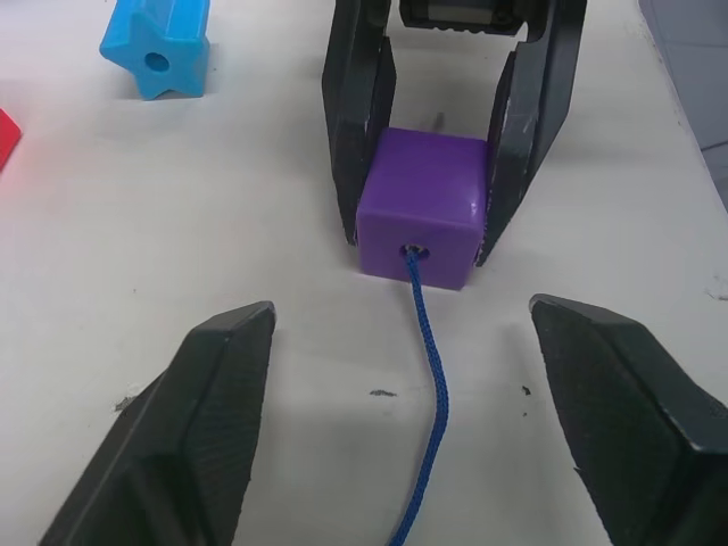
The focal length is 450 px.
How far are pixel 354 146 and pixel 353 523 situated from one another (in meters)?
0.08

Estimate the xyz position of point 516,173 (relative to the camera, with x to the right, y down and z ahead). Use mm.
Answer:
(35, -23, 102)

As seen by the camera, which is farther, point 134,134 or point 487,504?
point 134,134

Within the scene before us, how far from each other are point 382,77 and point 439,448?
0.299 feet

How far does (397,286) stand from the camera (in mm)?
122

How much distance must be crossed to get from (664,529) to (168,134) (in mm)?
164

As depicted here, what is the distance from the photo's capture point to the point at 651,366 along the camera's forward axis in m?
0.06

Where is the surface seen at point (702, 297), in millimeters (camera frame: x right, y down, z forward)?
(92, 7, 120)

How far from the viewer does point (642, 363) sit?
2.53 inches

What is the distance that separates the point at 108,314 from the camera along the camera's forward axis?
0.395 feet

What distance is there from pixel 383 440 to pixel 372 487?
1.0 cm

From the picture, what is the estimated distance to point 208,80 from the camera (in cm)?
16.7

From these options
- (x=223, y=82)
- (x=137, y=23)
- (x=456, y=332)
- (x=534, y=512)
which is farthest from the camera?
(x=223, y=82)

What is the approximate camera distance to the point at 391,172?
0.11m

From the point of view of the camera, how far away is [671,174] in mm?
142

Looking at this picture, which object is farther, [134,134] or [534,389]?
[134,134]

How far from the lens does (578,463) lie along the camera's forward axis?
0.08m
